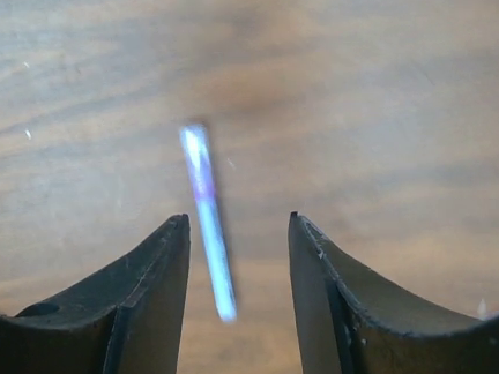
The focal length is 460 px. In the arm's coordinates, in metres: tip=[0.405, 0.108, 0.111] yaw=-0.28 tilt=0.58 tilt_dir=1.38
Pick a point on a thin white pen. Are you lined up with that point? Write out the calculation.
Thin white pen: pixel (194, 142)
Going straight down, the gripper lands at: (249, 148)
Offset right in the picture ≈ -0.029 m
Offset up in the picture ≈ 0.003 m
Picture right, in the arm's axes = (cos(yaw), sin(yaw)) = (cos(-0.28), sin(-0.28)) = (0.961, -0.276)
Picture up, in the arm's axes = (-sin(yaw), cos(yaw)) = (0.276, 0.961)
Move = offset right · picture right + offset up · picture up = -0.029 · (0.961, -0.276) + 0.003 · (0.276, 0.961) = (-0.027, 0.011) m
Goal = tip + move = (0.405, 0.108) + (-0.027, 0.011) = (0.378, 0.119) m
Distance to move = √((-0.027)² + 0.011²) = 0.029 m
Lined up (within 0.02 m)? 0.029 ≥ 0.02, so no
